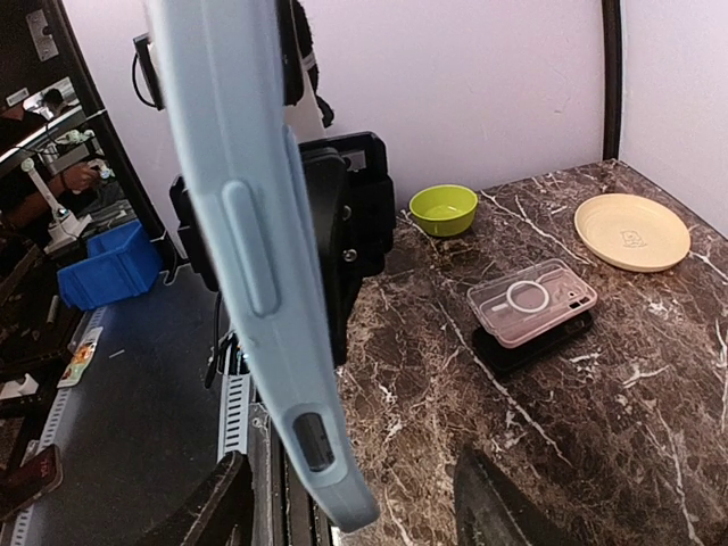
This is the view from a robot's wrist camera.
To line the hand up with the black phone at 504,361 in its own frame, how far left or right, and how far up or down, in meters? right 0.17 metres, then down 0.18 metres
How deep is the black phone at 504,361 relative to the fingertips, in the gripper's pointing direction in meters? 0.27 metres
